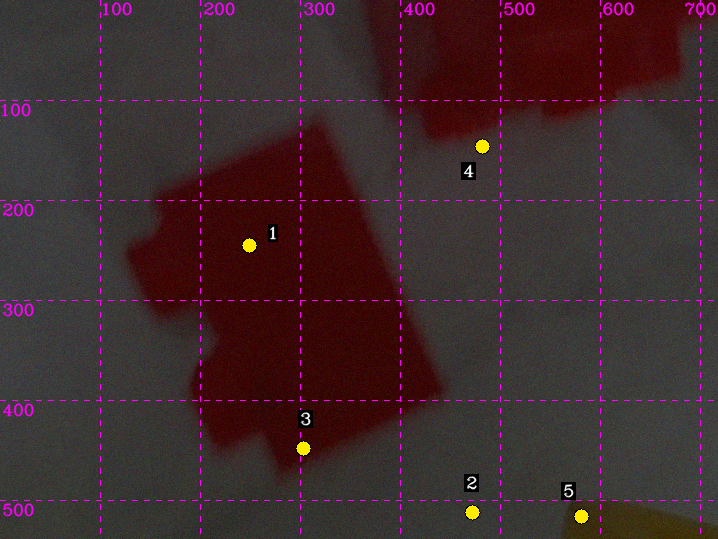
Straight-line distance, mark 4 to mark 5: 50 millimeters.
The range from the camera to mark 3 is 78 millimeters.
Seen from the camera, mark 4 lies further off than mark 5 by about 21 millimeters.
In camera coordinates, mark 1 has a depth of 77 millimeters.
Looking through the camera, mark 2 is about 113 millimeters away.
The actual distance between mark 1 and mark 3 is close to 21 millimeters.
